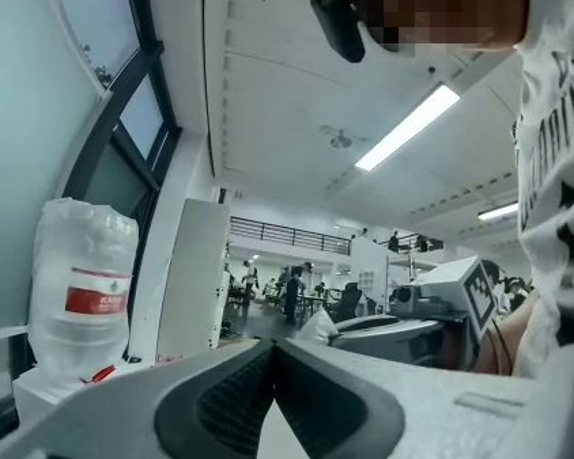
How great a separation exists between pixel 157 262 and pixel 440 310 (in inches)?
77.82

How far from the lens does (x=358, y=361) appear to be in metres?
0.075

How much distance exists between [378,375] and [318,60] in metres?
1.930

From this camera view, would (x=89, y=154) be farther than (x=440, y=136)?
No

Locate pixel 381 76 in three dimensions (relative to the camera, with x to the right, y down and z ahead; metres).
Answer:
(0.775, -1.239, 1.397)

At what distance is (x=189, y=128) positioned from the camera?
6.555 feet

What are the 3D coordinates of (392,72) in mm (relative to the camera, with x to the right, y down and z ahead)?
(845, -1244, 1334)

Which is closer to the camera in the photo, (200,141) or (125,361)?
(125,361)

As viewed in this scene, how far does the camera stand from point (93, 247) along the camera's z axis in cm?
34.5

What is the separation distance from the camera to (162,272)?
162.1 centimetres

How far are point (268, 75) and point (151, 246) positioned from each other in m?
1.856

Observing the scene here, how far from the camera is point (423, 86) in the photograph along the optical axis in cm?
136.8

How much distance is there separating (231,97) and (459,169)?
2844 mm

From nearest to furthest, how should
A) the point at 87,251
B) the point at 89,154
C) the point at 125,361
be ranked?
the point at 87,251
the point at 89,154
the point at 125,361

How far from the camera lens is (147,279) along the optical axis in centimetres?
157.3

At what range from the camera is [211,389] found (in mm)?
58

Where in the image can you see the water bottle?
[85, 292]

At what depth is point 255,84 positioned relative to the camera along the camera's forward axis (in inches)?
65.92
